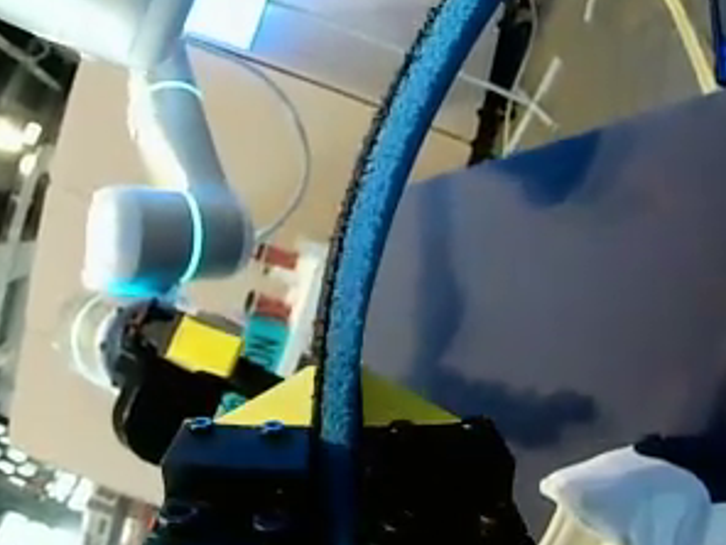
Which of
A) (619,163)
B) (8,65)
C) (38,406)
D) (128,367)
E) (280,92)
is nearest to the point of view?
(128,367)

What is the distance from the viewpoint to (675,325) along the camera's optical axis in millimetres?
303

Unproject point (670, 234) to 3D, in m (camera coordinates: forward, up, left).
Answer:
(0.326, 0.018, -0.221)

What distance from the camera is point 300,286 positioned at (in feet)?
6.217

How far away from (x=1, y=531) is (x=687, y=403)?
25.202 ft

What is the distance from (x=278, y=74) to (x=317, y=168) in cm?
43.4

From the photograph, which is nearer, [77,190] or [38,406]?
[77,190]

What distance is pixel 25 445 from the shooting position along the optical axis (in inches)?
91.00

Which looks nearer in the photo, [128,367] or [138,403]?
[138,403]

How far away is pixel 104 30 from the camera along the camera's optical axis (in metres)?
0.306

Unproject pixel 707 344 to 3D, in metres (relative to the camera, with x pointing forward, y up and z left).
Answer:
(0.272, -0.056, -0.214)

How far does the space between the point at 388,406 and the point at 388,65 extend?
2266 mm

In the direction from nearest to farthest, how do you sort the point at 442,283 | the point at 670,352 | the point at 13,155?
the point at 670,352, the point at 442,283, the point at 13,155

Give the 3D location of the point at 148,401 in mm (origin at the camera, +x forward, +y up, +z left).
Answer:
(333, -95, 146)

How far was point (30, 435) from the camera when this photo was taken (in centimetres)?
231.1

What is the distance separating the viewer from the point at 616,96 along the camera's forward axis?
152.5cm

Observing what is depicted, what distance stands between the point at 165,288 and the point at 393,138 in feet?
1.558

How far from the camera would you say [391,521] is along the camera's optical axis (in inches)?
2.87

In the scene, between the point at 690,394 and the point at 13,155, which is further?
the point at 13,155

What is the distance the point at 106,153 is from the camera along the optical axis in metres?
2.033

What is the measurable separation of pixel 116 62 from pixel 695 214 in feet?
1.432

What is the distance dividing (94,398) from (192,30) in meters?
1.851

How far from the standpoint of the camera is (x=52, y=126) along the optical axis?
609.7cm
